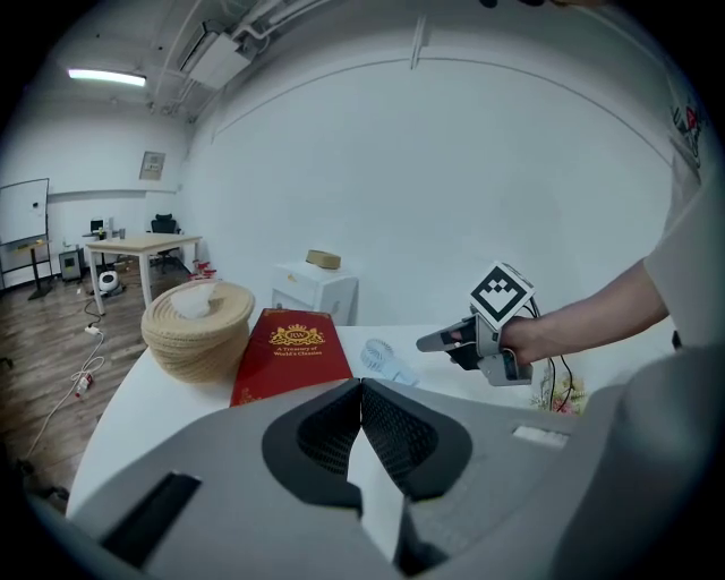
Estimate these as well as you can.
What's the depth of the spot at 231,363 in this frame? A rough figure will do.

8 inches

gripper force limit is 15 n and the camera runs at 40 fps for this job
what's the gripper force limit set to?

the gripper force limit is 15 n.

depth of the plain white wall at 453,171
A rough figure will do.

23 inches

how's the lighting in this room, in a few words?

fairly bright, even indoor light

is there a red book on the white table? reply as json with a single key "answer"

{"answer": "yes"}

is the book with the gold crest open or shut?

the book is shut.

